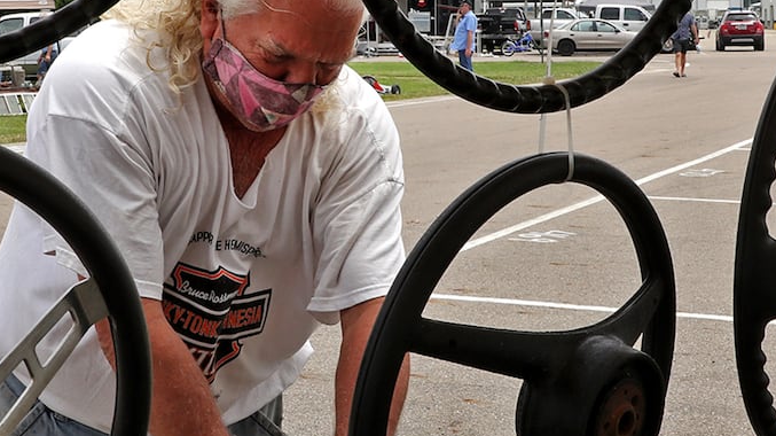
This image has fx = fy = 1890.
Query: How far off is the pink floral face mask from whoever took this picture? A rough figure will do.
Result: 215 cm
